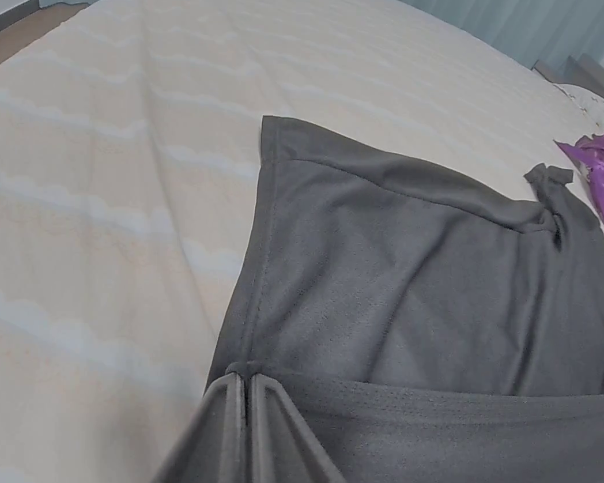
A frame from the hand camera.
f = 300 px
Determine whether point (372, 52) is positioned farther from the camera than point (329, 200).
Yep.
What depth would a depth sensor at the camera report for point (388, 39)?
That's 516 mm.
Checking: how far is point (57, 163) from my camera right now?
The depth is 159 mm.
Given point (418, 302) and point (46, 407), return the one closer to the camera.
Point (46, 407), by the look of it.
